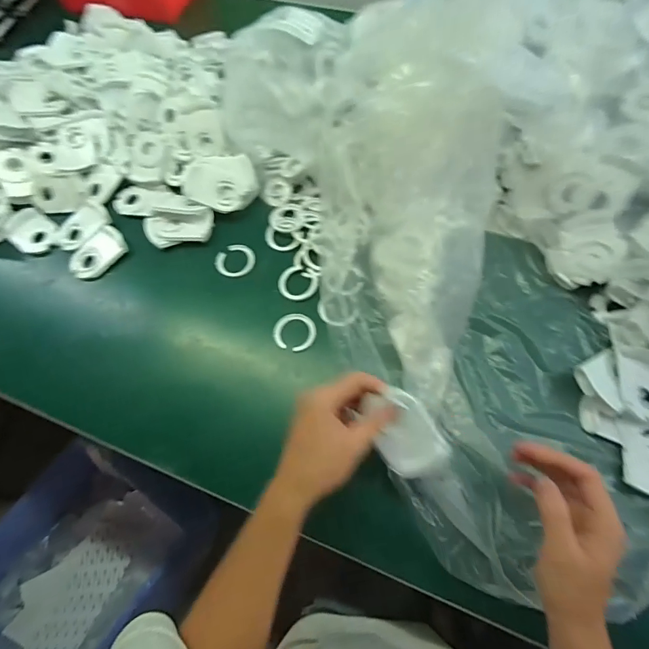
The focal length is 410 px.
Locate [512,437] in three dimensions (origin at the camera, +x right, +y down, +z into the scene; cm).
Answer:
(20.6, 12.4, 44.6)

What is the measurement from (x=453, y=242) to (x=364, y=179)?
0.450ft

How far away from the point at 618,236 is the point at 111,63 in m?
0.839

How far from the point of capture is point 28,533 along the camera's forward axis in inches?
43.64

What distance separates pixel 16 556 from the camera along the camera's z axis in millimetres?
1087

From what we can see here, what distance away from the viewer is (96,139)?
2.218ft

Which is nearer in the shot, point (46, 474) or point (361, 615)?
point (361, 615)

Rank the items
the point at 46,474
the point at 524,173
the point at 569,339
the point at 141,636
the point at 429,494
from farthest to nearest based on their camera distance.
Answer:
the point at 46,474 → the point at 524,173 → the point at 569,339 → the point at 429,494 → the point at 141,636

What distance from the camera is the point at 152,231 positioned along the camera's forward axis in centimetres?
60.0

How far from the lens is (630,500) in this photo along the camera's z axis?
40.8 cm

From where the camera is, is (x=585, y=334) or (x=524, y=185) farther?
(x=524, y=185)

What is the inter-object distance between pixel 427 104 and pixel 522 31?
0.592 feet

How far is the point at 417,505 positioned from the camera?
1.393 ft

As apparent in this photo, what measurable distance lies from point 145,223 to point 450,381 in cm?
48.9

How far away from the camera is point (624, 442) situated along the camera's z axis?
433 mm

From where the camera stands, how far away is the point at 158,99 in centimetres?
65.8

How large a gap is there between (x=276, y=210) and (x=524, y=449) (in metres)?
0.450

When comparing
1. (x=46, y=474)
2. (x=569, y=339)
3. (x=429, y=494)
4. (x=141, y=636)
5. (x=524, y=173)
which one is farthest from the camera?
(x=46, y=474)

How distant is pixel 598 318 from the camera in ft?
1.637

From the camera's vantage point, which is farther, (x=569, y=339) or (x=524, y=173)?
(x=524, y=173)

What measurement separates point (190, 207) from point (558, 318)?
533 millimetres

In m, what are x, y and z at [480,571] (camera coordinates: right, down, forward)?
(0.150, 0.238, 0.391)

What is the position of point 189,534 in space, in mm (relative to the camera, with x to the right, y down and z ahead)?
(-312, 484, 934)
